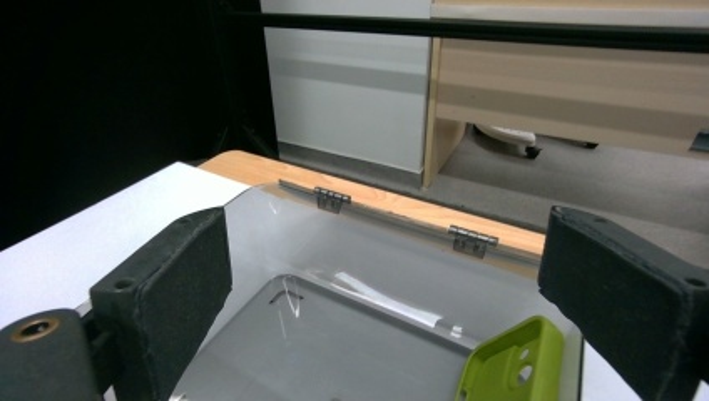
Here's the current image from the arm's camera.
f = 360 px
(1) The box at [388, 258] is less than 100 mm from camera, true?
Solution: no
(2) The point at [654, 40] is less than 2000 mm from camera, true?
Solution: yes
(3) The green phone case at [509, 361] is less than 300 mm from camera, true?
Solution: yes
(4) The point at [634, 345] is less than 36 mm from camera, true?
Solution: no
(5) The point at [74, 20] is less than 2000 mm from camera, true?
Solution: yes
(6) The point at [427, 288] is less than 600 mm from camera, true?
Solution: yes
